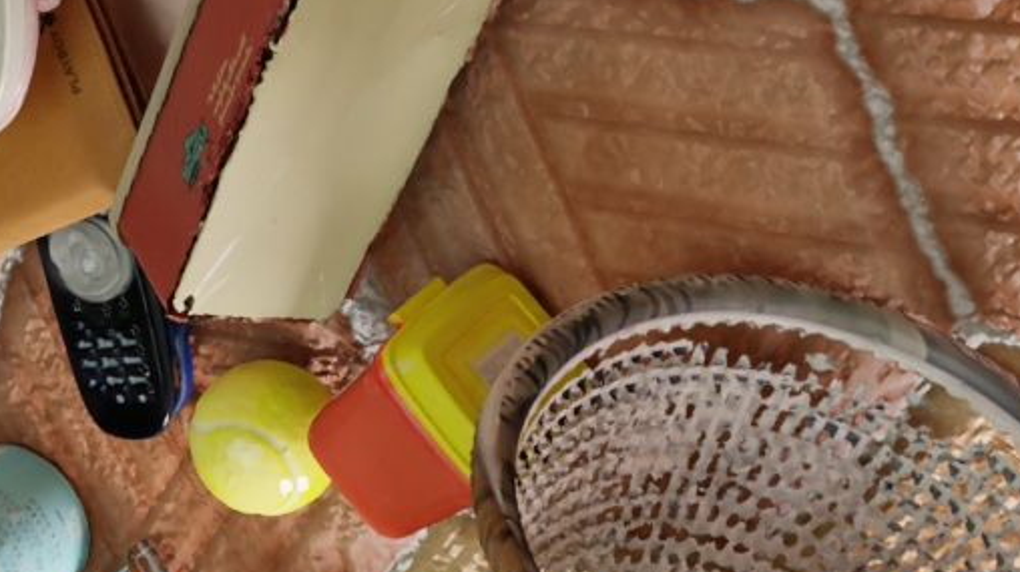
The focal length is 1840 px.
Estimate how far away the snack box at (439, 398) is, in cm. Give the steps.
Edges: (523, 284), (353, 509)
Actual span: about 10.8 cm
Span in the image = sqrt((523 - 353)^2 + (509 - 284)^2) = 282 px
Distance from the camera = focal length * actual span / span in the image = 1840 * 10.8 / 282 = 70.5 cm
